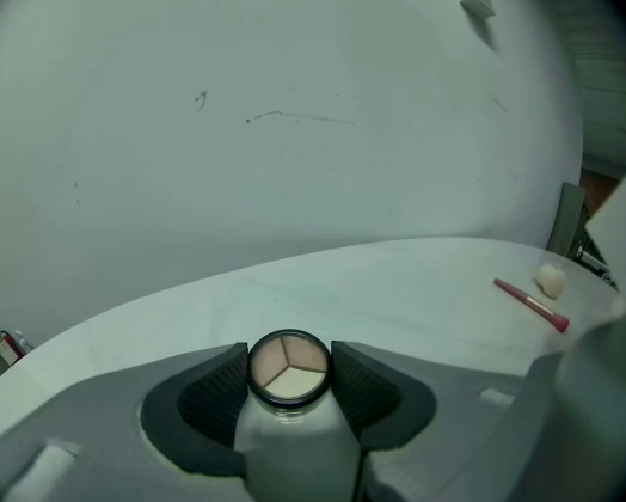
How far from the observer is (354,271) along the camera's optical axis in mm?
210

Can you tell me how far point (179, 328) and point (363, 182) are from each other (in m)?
0.284

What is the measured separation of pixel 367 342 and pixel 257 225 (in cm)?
19.9

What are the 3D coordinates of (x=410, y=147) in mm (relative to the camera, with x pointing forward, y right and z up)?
(250, 156, 162)

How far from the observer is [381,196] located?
271 millimetres

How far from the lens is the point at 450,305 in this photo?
15.7cm

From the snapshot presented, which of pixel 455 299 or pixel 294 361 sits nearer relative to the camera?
pixel 294 361

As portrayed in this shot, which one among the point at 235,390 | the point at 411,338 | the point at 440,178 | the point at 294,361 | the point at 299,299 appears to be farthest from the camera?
the point at 440,178

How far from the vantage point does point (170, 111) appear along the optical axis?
0.155 metres

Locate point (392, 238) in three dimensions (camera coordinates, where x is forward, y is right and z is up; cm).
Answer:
(30.6, 13.9, 2.2)

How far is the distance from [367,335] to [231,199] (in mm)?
222

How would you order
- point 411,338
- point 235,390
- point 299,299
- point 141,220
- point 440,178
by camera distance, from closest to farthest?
point 235,390, point 411,338, point 299,299, point 141,220, point 440,178

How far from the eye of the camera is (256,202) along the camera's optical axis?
9.13 inches

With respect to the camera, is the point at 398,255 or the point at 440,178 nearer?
the point at 398,255

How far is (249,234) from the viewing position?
246 millimetres

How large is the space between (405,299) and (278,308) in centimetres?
12.3

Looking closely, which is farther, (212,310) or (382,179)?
(382,179)

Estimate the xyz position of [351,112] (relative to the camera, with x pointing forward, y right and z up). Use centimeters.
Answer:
(21.2, 5.6, 18.8)

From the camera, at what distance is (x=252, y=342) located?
0.392ft

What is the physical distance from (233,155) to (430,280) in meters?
0.286

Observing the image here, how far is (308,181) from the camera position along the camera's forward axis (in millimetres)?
237

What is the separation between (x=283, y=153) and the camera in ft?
0.707

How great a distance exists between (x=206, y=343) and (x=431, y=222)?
388 millimetres
